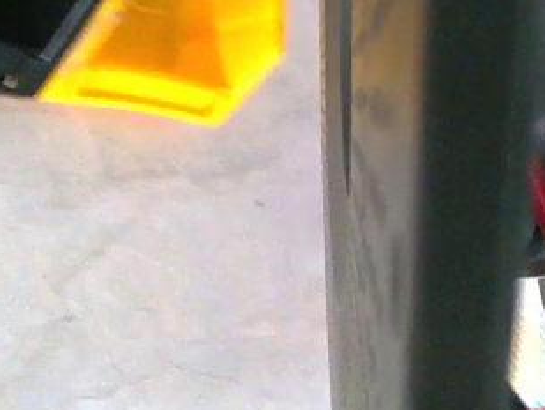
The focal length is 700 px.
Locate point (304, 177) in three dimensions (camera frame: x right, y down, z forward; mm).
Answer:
(27, -22, 551)

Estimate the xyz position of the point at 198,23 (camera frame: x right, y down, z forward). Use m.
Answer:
(-0.043, -0.110, 0.430)

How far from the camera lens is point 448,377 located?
30 mm

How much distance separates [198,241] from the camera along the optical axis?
46.7cm

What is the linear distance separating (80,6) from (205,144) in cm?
17.0

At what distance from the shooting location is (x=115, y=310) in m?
0.417

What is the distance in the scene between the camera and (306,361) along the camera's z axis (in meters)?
0.556

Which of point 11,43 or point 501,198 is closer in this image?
point 501,198

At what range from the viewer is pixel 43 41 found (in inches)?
12.73

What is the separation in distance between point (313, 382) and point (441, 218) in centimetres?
55.5

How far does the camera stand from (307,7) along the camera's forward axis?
0.549 m

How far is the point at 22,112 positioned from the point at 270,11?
5.68 inches

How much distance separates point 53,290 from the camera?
38.8 centimetres

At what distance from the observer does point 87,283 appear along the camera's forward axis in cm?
40.3

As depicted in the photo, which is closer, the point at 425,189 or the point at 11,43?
the point at 425,189

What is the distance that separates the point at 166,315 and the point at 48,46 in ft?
0.620

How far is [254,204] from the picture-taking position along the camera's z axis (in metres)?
0.507

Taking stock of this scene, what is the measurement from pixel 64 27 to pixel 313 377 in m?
0.351

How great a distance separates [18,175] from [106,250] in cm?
6.7

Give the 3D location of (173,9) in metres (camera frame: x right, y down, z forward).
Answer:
(-0.058, -0.117, 0.427)
